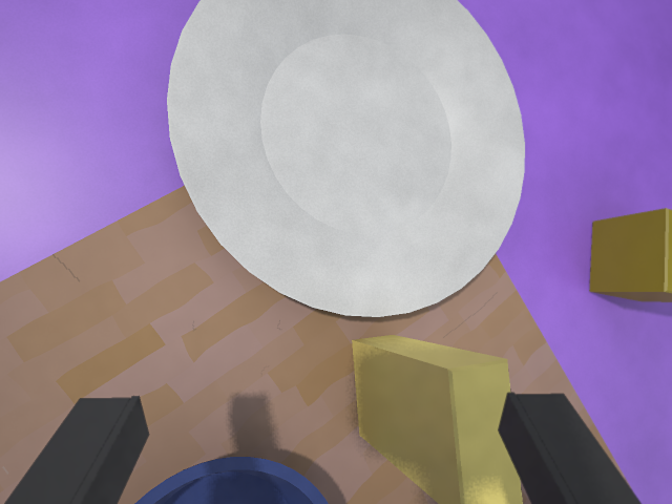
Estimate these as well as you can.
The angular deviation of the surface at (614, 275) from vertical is 0 deg.
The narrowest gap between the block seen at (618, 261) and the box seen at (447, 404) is 13 centimetres.
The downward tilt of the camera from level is 70 deg.
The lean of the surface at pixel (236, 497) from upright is 90 deg.
